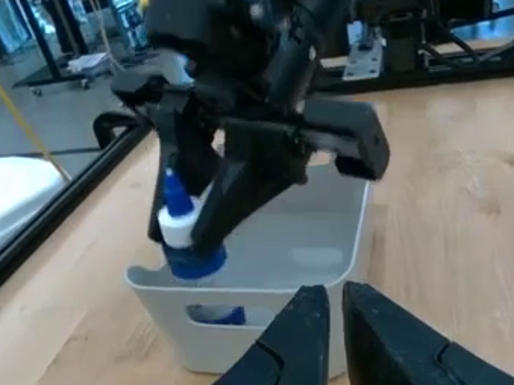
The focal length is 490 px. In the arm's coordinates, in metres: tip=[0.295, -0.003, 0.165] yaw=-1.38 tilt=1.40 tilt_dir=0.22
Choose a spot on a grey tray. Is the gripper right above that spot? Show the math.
Grey tray: at (311, 259)
Spot straight below the gripper: below the picture
Offset right in the picture ≈ -0.015 m
Offset up in the picture ≈ 0.250 m
Picture right, in the arm's axes = (cos(yaw), sin(yaw)) = (cos(-1.38), sin(-1.38)) = (0.190, -0.982)
Picture up, in the arm's axes = (-sin(yaw), cos(yaw)) = (0.982, 0.190)
Move = offset right × picture right + offset up × picture up = -0.015 × (0.190, -0.982) + 0.250 × (0.982, 0.190) = (0.243, 0.062) m
New position = tip + move = (0.295, -0.003) + (0.243, 0.062) = (0.538, 0.059) m
Length of the move = √(0.243² + 0.062²) = 0.251 m
Lined up (within 0.02 m)? 0.251 ≥ 0.02, so no
